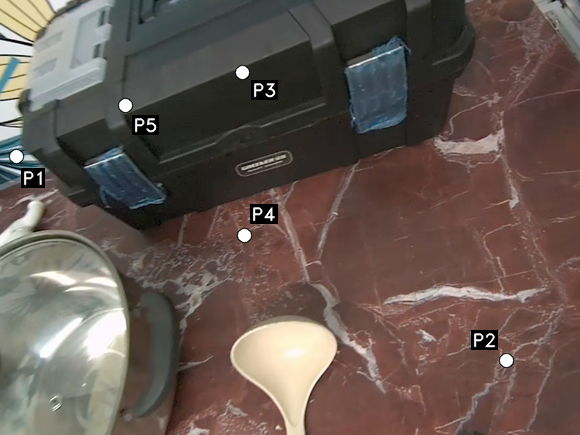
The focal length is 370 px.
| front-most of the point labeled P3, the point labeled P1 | point labeled P3 |
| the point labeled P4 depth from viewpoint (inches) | 16.8 |
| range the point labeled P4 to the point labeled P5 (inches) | 7.1 |
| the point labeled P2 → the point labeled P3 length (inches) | 12.0 |
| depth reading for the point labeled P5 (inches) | 12.4 |
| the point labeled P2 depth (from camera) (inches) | 11.9 |
